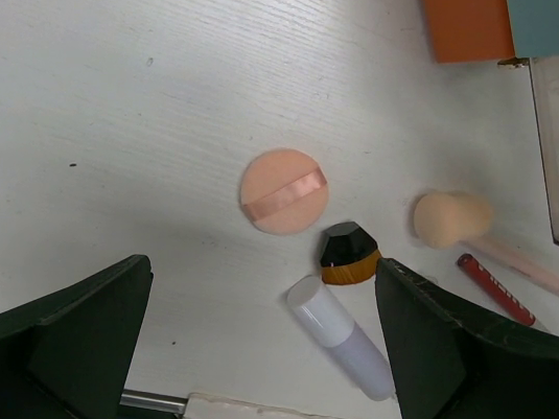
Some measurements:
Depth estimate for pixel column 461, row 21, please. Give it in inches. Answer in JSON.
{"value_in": 8.8}

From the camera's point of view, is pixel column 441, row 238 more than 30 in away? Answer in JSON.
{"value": false}

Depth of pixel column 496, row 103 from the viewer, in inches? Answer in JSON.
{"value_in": 11.6}

